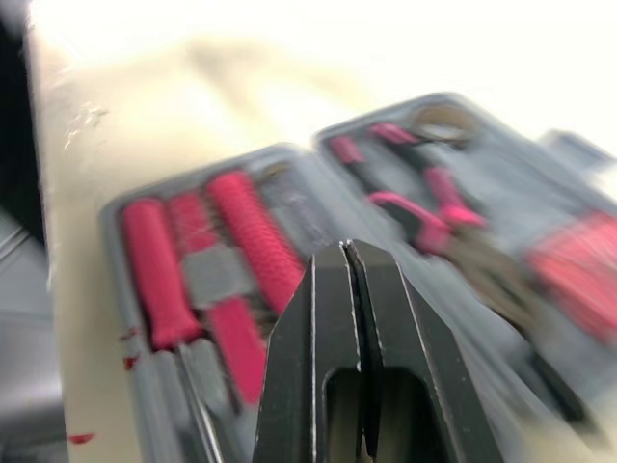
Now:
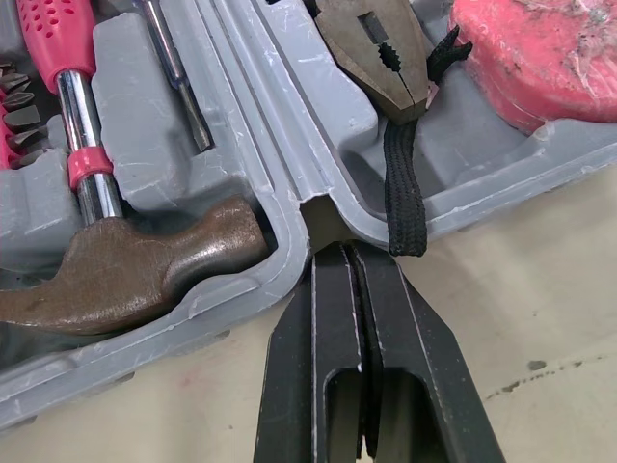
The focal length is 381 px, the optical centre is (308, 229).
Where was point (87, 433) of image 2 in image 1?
out of view
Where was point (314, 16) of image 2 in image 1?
[453, 269]
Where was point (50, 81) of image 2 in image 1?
hidden
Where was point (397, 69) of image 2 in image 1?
[525, 308]
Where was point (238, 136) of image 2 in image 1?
hidden
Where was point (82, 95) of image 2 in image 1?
hidden
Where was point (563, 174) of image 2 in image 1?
out of view
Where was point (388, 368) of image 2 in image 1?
on the gripper
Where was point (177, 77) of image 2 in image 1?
hidden
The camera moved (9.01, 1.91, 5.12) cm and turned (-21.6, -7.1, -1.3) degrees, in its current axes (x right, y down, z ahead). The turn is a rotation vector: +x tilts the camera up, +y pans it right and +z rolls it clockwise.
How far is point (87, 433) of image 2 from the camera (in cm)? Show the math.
In image 1: out of view, so can't triangulate
Estimated depth ≈ 9.7 cm
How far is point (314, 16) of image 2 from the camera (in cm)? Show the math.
In image 1: (453, 269)
Lens distortion: small
Without the rotation = (453, 269) rotated by (21.6, 7.1, 1.3) degrees = (517, 125)
Shift in x = 517 - 314 = 203 px
Pixels from centre = 517 - 308 = 209 px
Depth = (focal length × move right - pixels from centre × move ahead) / shift = (381 × 9.01 - 209 × 5.12) / 203 = (3432.81 - 1070.08) / 203 = 2362.73 / 203 = 11.6 cm
